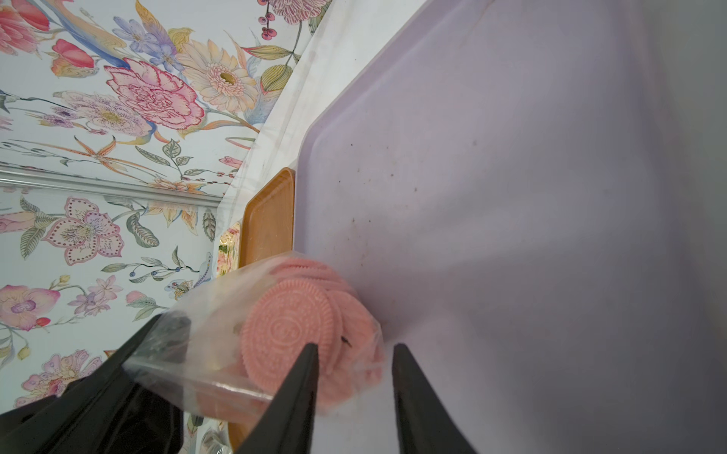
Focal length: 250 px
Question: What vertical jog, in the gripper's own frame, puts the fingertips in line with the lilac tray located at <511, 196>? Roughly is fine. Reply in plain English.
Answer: Around 5 centimeters up, I think.

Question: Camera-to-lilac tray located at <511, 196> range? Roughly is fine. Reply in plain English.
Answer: About 9 centimeters from the camera.

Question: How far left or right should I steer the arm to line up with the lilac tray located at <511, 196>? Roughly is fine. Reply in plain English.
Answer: Estimate: 6 centimeters right.

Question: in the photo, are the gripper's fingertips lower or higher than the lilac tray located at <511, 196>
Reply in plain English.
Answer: In the photo, the gripper's fingertips appear lower than the lilac tray located at <511, 196>.

